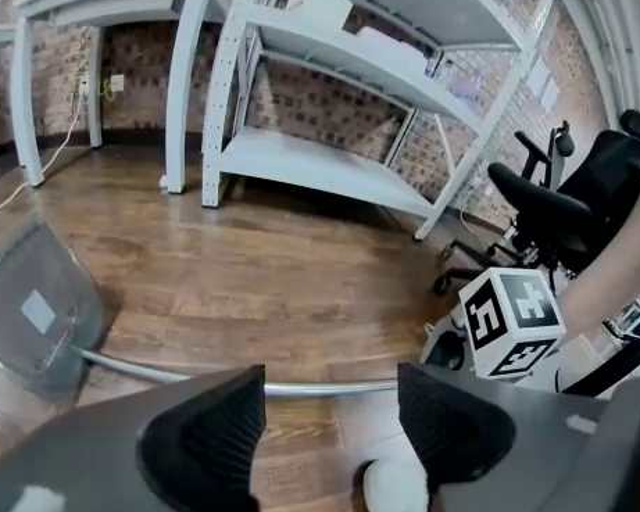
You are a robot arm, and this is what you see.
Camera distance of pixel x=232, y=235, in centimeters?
60.9
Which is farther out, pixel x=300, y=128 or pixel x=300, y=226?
pixel x=300, y=128
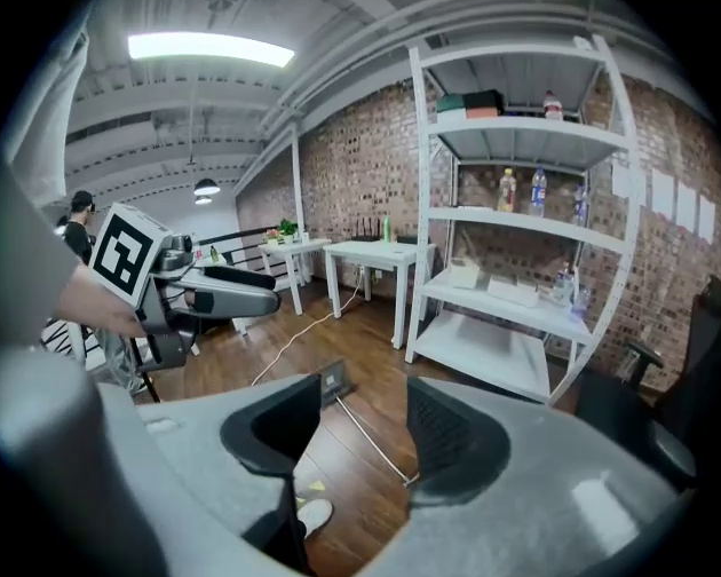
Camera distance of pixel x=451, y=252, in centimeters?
128.1
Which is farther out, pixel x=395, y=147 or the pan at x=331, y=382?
pixel x=395, y=147
